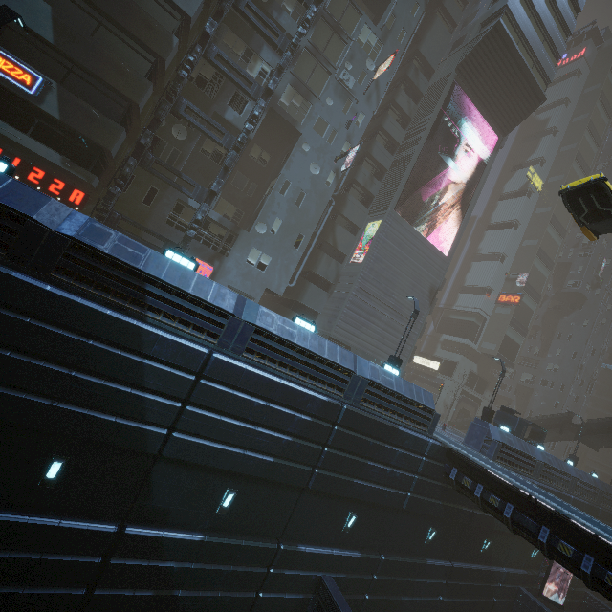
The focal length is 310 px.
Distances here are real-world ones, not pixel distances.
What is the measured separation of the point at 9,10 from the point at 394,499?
2362cm

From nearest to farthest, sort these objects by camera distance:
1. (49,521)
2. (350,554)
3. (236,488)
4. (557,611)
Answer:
(49,521) < (236,488) < (350,554) < (557,611)

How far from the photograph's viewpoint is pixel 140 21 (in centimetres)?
1620

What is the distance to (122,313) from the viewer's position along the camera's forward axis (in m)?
9.25

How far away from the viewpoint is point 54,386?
8344mm

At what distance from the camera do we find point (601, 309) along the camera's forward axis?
5322 cm

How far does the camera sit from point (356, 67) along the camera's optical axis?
25500 mm

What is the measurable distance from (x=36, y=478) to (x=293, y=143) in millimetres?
25561

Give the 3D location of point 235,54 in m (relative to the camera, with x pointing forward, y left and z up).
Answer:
(21.36, 4.91, 17.59)

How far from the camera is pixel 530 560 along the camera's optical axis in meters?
21.9

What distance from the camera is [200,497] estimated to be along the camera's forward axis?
10.7m

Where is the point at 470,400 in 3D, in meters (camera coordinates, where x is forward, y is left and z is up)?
(48.25, -26.01, -14.85)

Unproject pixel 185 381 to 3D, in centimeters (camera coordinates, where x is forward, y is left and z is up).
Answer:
(986, 387, -242)

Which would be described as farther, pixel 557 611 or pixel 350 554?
pixel 557 611

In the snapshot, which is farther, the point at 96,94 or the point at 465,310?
the point at 465,310

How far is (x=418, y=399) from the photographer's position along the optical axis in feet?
51.3

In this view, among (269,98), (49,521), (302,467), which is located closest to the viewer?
(49,521)

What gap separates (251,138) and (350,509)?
23794 millimetres

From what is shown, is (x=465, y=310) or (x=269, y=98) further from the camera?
(x=465, y=310)

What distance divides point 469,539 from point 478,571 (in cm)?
244

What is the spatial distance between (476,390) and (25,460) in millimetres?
54325

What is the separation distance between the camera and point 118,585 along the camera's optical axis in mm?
9758

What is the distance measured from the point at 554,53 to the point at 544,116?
30.3 m
